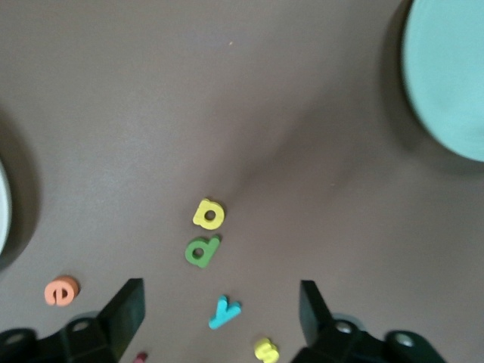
Operator: gap between jaw tips and the blue plate at (x=442, y=51)? Reply in plain English.
Robot: Roughly 0.27 metres.
